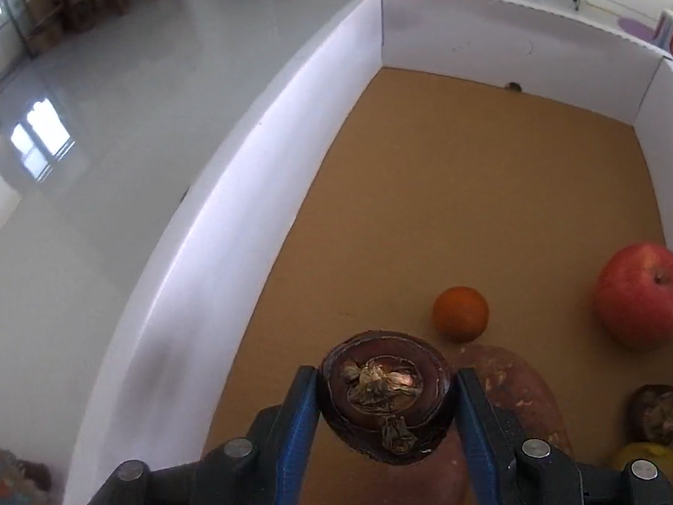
nearer to lens (the dark brown mangosteen / the white-walled box): the dark brown mangosteen
estimated width of the dark brown mangosteen: 4.1 cm
